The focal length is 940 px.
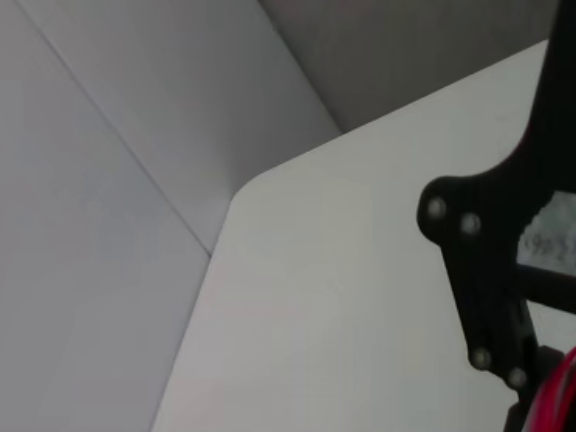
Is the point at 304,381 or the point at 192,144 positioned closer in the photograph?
the point at 304,381

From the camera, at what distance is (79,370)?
52.6 cm

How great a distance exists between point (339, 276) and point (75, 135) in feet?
0.62

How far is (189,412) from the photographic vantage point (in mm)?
552

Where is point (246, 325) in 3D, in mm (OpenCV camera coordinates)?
(-26, 68, 585)

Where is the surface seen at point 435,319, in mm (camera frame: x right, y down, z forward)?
(73, 51, 468)

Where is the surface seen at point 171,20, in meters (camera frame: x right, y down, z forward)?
(-0.094, -0.156, 0.752)

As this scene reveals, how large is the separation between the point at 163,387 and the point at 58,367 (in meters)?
0.09

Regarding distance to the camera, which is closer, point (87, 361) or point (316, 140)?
point (87, 361)

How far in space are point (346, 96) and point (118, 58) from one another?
0.37 m

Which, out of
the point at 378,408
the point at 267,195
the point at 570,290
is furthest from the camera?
the point at 267,195

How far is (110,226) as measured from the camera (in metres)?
0.60

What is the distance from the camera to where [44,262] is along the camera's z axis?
528mm

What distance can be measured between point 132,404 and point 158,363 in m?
0.04

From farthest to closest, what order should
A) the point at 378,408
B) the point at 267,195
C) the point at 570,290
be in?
the point at 267,195 > the point at 378,408 > the point at 570,290

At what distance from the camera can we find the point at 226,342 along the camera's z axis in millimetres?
586

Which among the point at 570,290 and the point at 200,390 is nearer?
the point at 570,290

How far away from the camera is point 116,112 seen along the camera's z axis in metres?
0.64

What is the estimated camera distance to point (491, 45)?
0.93 meters

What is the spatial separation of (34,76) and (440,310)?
285 millimetres

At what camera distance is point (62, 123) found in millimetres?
585

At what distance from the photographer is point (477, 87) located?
0.64 meters

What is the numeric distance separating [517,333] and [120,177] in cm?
49.0
